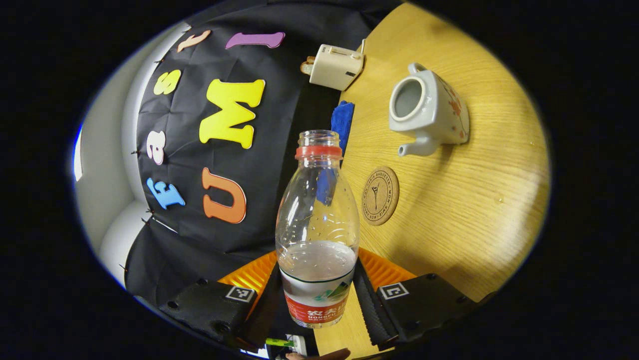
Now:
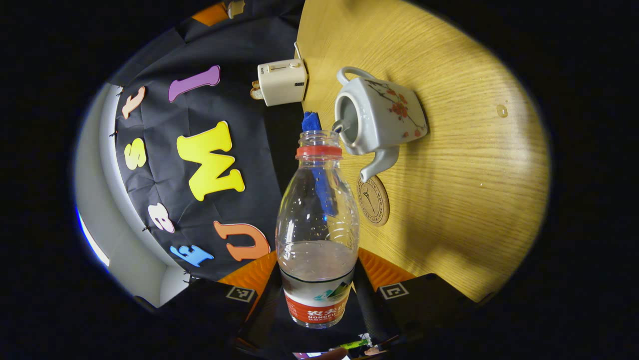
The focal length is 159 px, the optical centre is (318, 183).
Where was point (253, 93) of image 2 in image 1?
[304, 66]
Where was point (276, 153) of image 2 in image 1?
[297, 126]
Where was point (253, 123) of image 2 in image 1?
[289, 91]
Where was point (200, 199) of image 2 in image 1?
[203, 141]
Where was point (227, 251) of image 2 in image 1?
[202, 202]
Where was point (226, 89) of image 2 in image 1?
[280, 54]
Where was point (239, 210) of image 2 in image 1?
[235, 165]
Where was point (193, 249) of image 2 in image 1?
[170, 188]
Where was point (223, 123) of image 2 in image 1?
[262, 81]
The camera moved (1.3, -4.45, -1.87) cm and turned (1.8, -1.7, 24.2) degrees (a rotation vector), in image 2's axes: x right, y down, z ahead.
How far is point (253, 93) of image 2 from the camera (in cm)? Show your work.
In image 1: (304, 66)
Lens distortion: too large to triangulate
Depth: about 48.2 cm
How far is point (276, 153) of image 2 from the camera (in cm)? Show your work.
In image 1: (297, 126)
Lens distortion: too large to triangulate
Depth: about 61.9 cm
